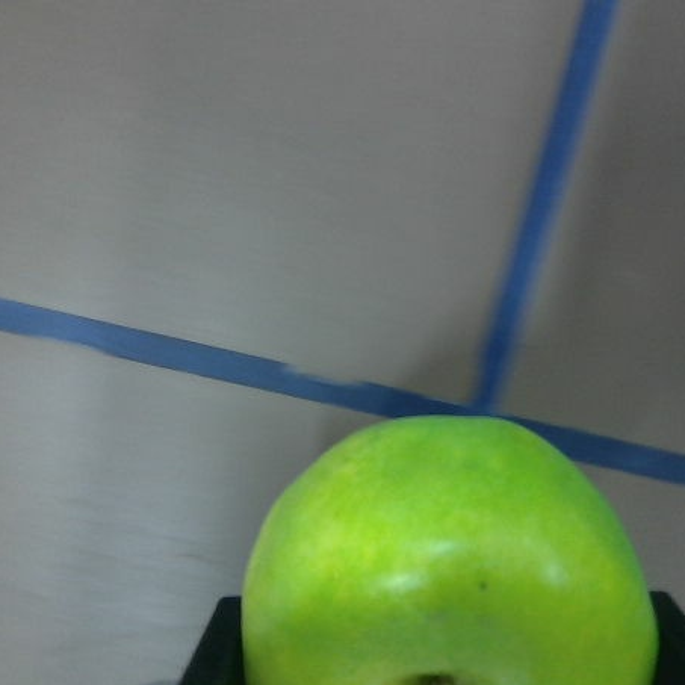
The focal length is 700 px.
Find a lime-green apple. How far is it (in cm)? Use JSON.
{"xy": [443, 575], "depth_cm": 11.5}
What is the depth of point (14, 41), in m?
0.209
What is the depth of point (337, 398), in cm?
22.7
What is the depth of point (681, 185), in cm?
21.7
